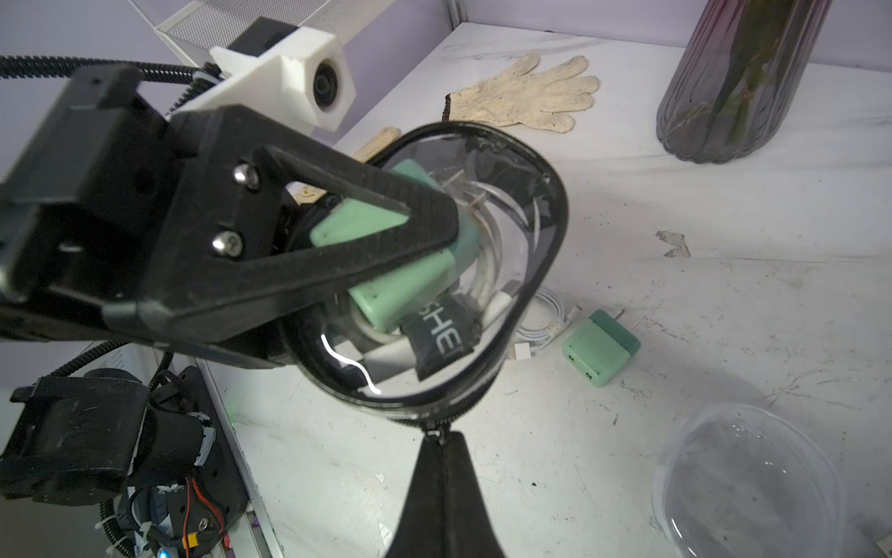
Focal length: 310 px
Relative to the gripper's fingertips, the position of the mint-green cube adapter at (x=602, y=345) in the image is higher.
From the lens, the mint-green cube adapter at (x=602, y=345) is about 25.2 cm away.
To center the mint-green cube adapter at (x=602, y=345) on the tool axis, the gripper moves 12.9 cm right and 7.4 cm down.
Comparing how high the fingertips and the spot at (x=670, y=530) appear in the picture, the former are higher.
